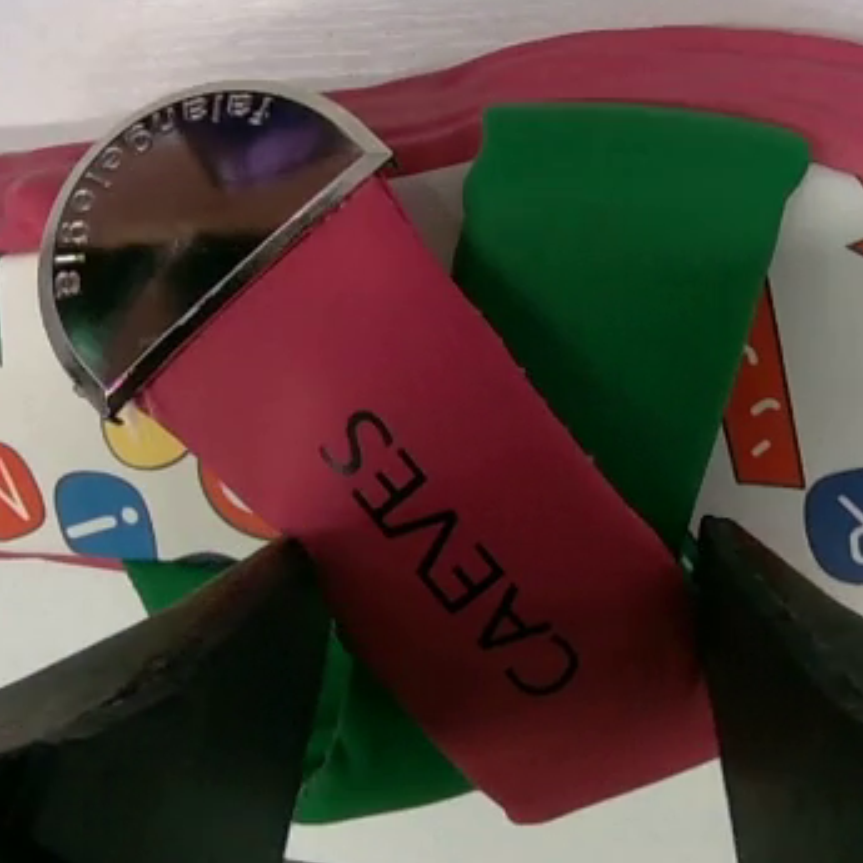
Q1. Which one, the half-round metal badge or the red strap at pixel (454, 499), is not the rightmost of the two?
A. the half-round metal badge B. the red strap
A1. A

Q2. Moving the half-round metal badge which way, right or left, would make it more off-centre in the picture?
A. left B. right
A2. A

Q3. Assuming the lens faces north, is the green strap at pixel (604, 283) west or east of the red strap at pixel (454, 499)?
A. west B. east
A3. B

